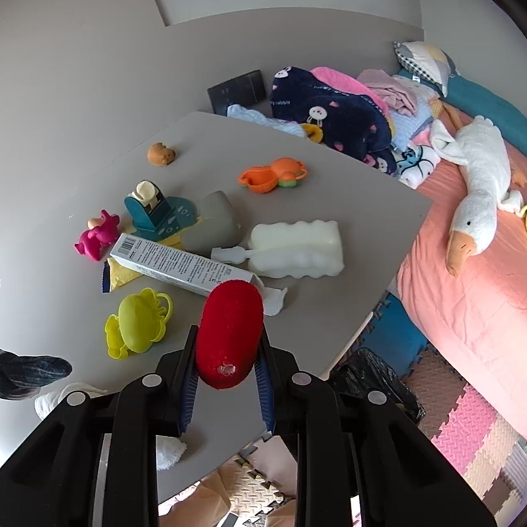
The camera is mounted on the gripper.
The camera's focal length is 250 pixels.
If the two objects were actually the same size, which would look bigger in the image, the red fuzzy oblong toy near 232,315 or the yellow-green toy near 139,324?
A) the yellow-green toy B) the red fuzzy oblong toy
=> B
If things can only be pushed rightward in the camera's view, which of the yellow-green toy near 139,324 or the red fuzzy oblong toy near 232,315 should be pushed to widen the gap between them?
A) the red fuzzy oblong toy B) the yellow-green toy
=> A
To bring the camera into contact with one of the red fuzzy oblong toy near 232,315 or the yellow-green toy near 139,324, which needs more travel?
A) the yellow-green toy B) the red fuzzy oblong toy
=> A
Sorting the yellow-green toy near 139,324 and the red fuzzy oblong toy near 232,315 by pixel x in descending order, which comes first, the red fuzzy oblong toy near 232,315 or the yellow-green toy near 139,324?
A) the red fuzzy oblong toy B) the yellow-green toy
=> A
